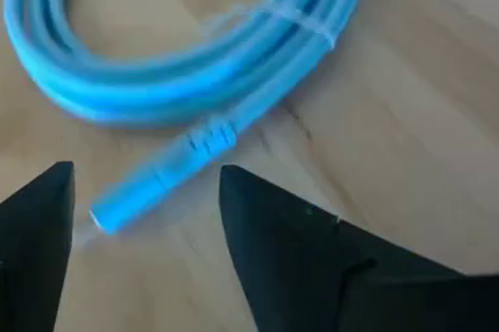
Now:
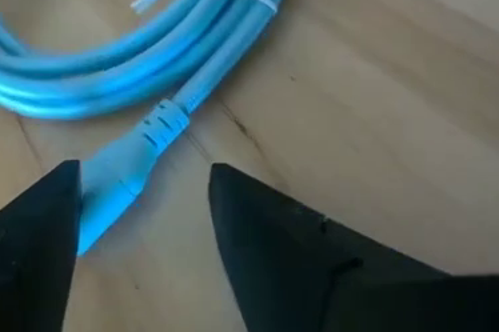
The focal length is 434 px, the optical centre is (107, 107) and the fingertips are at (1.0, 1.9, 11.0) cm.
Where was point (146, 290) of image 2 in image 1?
[172, 269]
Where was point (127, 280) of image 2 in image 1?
[156, 259]
